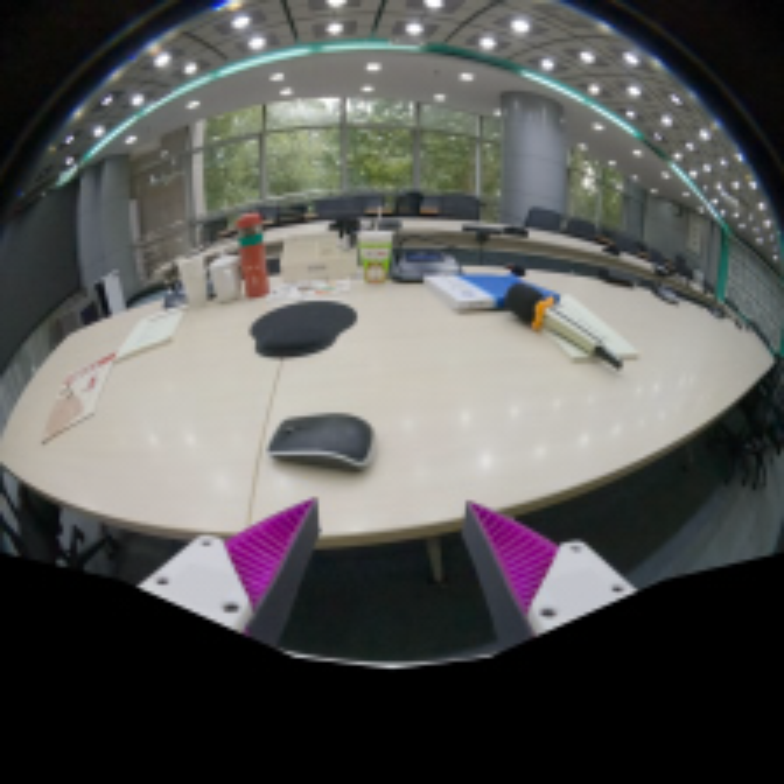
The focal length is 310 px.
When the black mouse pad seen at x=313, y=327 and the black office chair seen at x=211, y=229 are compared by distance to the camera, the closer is the black mouse pad.
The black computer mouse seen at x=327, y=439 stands 2.7 centimeters high.
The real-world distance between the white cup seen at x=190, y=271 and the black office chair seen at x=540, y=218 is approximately 380.2 centimeters.
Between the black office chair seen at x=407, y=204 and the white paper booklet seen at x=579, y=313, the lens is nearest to the white paper booklet.
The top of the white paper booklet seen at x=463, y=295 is 2.7 centimeters above the work surface.
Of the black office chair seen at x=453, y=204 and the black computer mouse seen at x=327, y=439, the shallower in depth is the black computer mouse.
